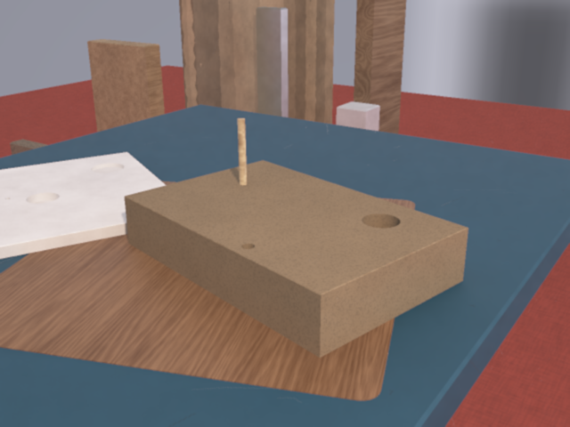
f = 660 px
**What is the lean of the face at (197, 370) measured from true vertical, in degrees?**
90

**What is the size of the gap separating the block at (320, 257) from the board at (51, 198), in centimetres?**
0.5

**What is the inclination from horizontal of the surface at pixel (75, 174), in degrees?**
0

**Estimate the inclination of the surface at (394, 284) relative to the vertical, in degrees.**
0

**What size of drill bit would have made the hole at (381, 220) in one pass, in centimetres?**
2.7

